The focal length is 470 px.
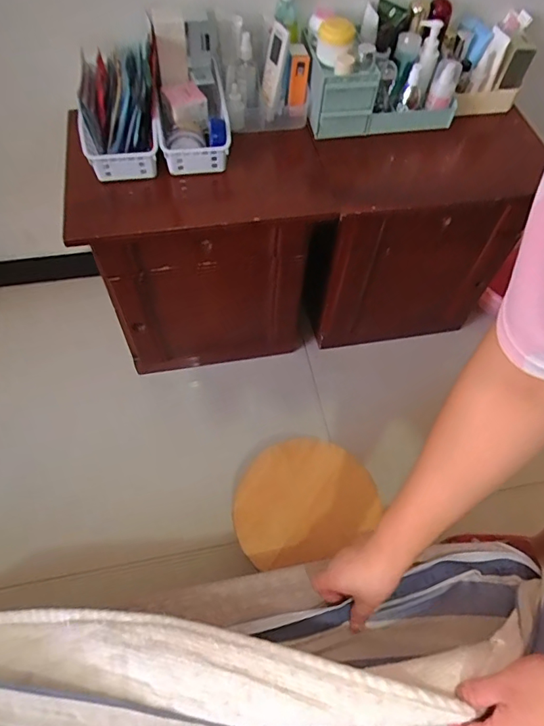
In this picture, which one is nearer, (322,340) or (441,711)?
(441,711)

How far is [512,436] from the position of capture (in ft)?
1.314

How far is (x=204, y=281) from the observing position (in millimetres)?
934

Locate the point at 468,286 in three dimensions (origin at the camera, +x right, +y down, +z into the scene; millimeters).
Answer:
(440, -172, 1059)

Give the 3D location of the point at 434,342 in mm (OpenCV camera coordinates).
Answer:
(426, -54, 1238)

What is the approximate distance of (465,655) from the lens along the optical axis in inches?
17.51

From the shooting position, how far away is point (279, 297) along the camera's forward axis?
1.016 m

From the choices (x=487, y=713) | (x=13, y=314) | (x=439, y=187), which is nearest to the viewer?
(x=487, y=713)

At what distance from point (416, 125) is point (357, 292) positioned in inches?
13.12

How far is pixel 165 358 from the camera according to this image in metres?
1.116

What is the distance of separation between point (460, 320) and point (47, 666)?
1084 mm

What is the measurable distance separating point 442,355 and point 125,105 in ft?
3.042

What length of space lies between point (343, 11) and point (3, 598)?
1242 millimetres

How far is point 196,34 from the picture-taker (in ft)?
2.583

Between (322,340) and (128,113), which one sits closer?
(128,113)

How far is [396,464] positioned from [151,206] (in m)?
0.740

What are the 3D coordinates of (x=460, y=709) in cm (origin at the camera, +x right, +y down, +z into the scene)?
(16.2, 29.8, 40.7)

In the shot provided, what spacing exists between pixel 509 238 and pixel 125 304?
2.541 ft

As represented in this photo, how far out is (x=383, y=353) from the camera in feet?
4.025

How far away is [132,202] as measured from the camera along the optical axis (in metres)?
0.821

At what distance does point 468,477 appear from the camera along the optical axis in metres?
0.430

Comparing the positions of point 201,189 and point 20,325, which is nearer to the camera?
point 201,189

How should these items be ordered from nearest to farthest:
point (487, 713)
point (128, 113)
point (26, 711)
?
point (487, 713) < point (26, 711) < point (128, 113)
